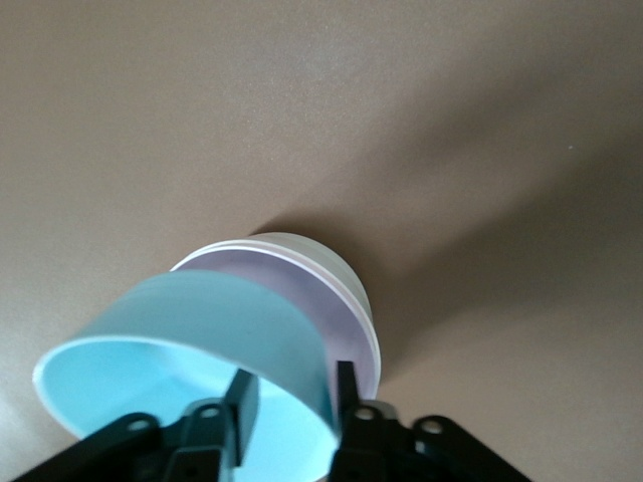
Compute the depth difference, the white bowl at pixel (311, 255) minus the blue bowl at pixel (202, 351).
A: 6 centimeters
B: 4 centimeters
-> A
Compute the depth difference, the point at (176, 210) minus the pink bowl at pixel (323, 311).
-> 4 centimeters.
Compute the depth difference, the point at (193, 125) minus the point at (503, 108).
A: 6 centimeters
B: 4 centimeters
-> B
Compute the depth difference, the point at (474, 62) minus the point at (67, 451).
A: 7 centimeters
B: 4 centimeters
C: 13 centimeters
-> A
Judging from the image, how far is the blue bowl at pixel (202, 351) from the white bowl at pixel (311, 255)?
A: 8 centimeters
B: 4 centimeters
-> A
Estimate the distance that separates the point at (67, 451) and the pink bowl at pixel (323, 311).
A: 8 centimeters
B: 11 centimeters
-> B
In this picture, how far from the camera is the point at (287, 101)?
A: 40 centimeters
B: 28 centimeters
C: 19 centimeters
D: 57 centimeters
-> C
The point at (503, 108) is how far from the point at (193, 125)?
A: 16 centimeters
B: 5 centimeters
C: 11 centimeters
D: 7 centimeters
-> A
